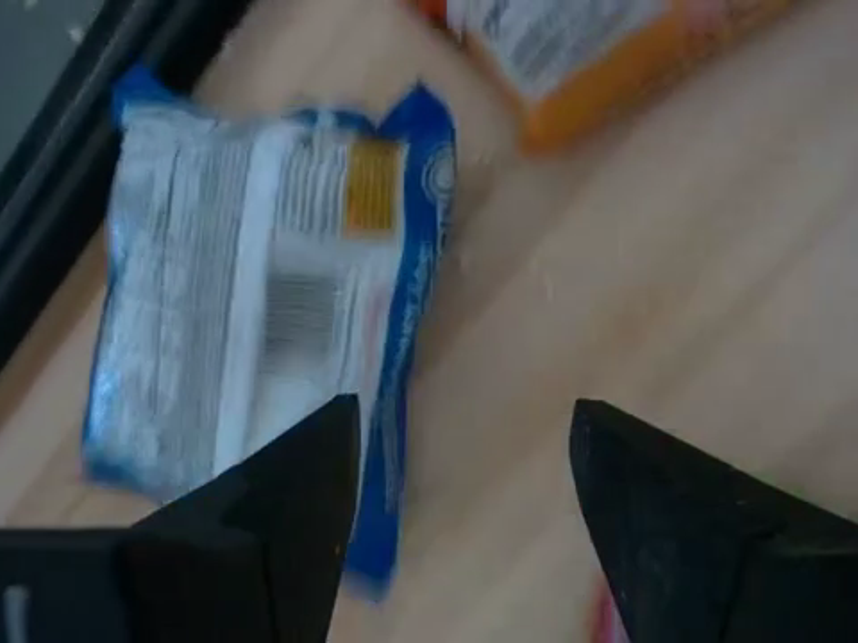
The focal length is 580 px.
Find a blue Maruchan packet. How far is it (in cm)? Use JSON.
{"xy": [281, 213], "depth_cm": 13.8}
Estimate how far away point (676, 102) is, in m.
0.148
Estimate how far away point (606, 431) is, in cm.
8.9
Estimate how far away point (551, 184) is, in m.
0.157
